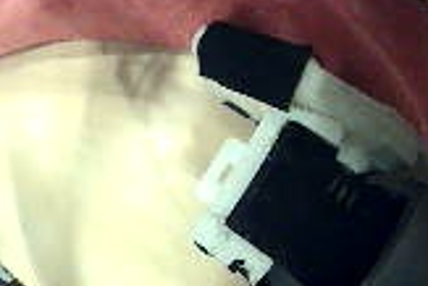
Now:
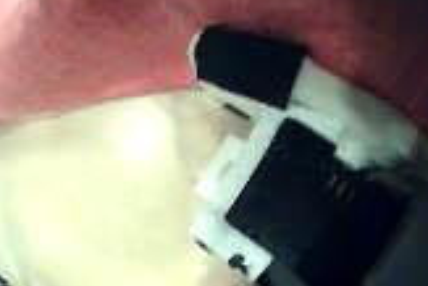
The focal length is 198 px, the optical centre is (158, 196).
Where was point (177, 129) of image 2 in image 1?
moved
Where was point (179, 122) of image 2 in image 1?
moved
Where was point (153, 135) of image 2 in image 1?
moved
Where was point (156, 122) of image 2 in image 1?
moved
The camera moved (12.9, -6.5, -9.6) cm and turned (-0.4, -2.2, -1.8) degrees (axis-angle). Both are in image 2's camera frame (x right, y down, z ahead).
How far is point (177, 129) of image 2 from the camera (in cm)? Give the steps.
In image 1: it moved, so can't triangulate
Estimated depth ≈ 7.2 cm
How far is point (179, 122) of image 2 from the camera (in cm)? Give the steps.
In image 1: it moved, so can't triangulate
Estimated depth ≈ 7.0 cm
